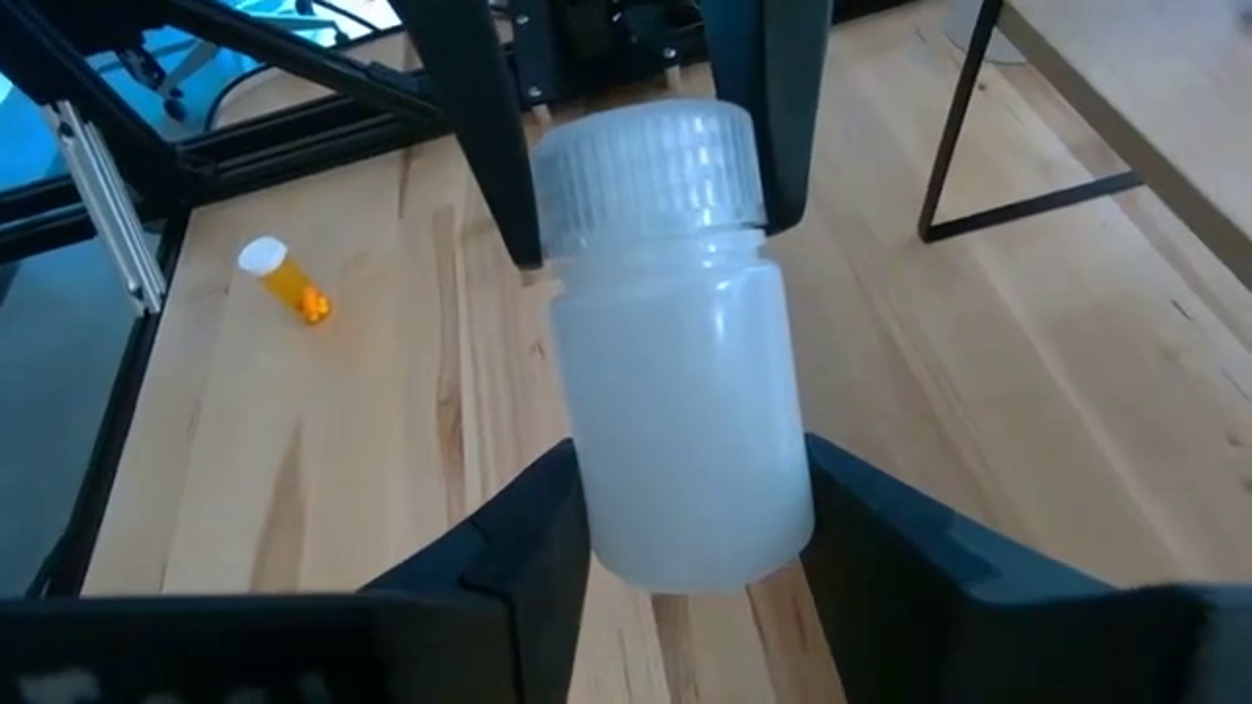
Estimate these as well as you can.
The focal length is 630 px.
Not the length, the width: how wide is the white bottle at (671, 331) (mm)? 33
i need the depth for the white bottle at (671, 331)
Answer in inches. 3.2
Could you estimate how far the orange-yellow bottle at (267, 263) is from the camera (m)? 0.381
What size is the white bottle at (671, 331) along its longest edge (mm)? 65
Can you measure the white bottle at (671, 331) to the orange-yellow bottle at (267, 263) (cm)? 38.1
